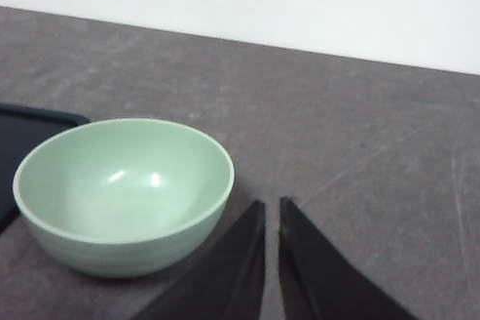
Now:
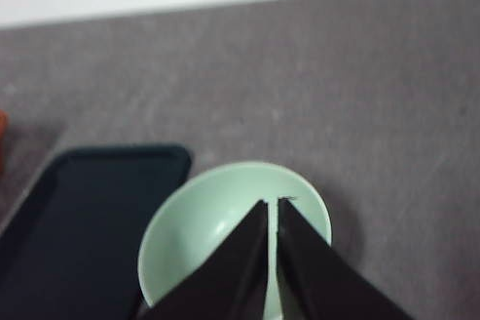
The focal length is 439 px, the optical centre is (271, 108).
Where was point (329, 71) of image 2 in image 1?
[250, 96]
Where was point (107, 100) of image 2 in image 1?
[13, 71]
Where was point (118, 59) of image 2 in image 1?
[37, 43]
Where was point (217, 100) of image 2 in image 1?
[134, 95]
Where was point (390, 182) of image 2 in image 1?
[291, 184]
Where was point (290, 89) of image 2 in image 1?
[211, 101]
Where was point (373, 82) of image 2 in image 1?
[289, 111]
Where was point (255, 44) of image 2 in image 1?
[184, 63]
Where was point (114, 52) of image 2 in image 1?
[34, 38]
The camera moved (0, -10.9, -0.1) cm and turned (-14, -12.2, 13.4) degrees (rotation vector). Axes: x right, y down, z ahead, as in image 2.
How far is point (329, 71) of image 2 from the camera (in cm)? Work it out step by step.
Match in image 1: (250, 96)
Lens distortion: small
With the camera's turn undone = (250, 96) rotated by (14, 12.2, -13.4) degrees = (329, -20)
Shift in y = -20 - 71 = -91 px
Pixels from centre = -20 - 108 = -128 px
Depth = (focal length × move down - pixels from centre × move ahead) / shift = (439 × (-10.9) - (-128) × (-0.1)) / (-91) = (-4785.1 - 12.8) / (-91) = -4797.9 / (-91) = 52.7 cm
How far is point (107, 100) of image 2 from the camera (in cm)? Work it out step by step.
Match in image 1: (13, 71)
Lens distortion: small
With the camera's turn undone = (13, 71) rotated by (14, 12.2, -13.4) degrees = (106, 16)
Shift in y = 16 - 100 = -84 px
Pixels from centre = 16 - 108 = -92 px
Depth = (focal length × move down - pixels from centre × move ahead) / shift = (439 × (-10.9) - (-92) × (-0.1)) / (-84) = (-4785.1 - 9.2) / (-84) = -4794.3 / (-84) = 57.1 cm
